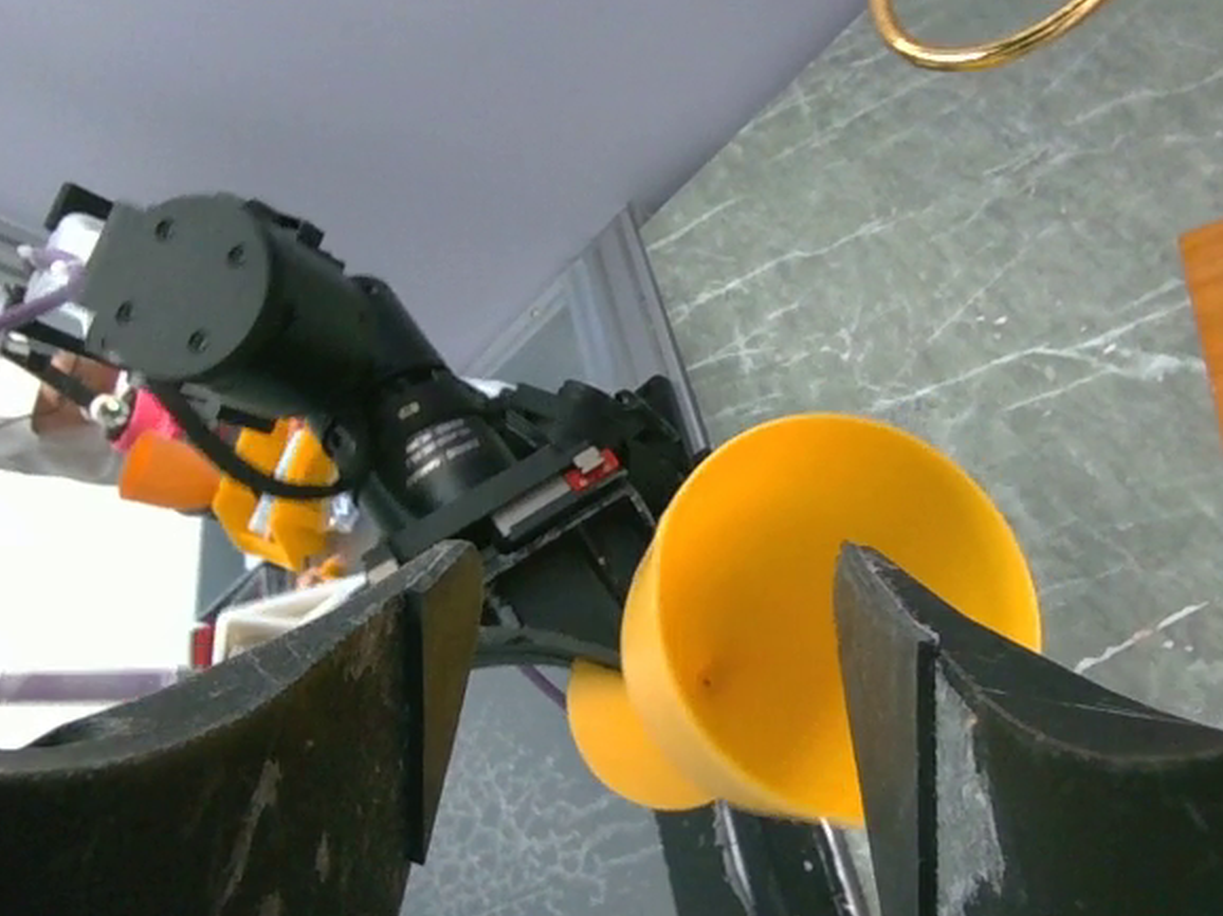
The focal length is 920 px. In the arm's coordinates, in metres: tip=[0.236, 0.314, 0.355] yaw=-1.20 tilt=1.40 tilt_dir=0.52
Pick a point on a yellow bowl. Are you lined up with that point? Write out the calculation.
Yellow bowl: pixel (794, 595)
Going straight down, the gripper lands at: (1218, 772)
Error right in the image ≈ -0.037 m
Error up in the image ≈ 0.023 m
Image right, in the arm's axes = (cos(yaw), sin(yaw)) = (cos(-1.20), sin(-1.20)) = (0.362, -0.932)
Image up, in the arm's axes = (-sin(yaw), cos(yaw)) = (0.932, 0.362)
Move = error right * image right + error up * image up = -0.037 * (0.362, -0.932) + 0.023 * (0.932, 0.362) = (0.008, 0.043) m
Goal = tip + move = (0.236, 0.314) + (0.008, 0.043) = (0.244, 0.357) m
Distance to move = sqrt(0.008^2 + 0.043^2) = 0.044 m
Lined up (within 0.02 m)? 0.044 >= 0.02, so no
